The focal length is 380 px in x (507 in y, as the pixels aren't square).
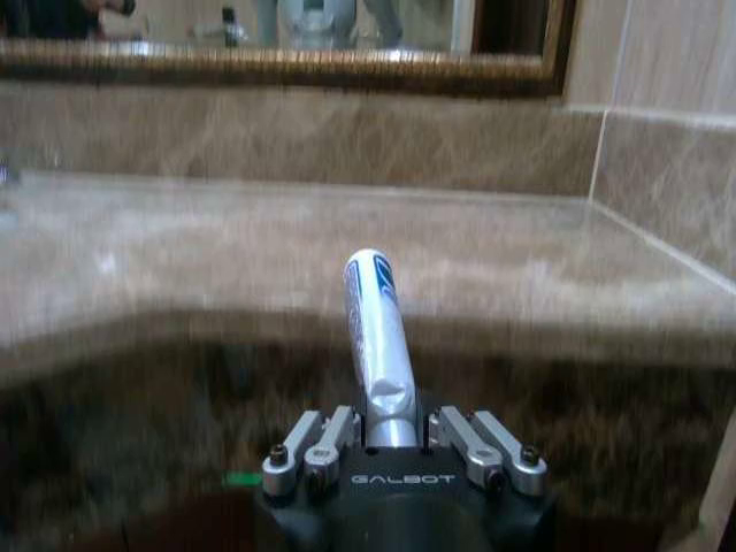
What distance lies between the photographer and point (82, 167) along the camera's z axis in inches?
27.73

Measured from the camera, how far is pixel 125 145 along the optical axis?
688mm

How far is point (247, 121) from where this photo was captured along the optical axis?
2.184 ft

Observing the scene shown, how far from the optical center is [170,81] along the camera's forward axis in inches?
25.68

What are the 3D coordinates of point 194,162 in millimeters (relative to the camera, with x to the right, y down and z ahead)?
(-327, -168, 691)

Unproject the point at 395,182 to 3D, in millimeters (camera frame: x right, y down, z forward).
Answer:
(44, -138, 681)

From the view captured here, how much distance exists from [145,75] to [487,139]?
0.603 m

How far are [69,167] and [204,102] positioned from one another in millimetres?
290

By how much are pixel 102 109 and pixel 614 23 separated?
88.8cm

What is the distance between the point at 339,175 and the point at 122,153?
1.340ft

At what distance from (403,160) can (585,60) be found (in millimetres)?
327

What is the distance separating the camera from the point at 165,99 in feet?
2.173

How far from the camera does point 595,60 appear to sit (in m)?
0.618

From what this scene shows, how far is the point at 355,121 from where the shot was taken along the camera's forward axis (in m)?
0.656

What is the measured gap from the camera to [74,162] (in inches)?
27.65

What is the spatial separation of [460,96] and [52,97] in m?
0.729

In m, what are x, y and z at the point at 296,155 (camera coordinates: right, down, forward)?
(-0.136, -0.173, 0.678)

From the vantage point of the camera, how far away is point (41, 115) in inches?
26.80
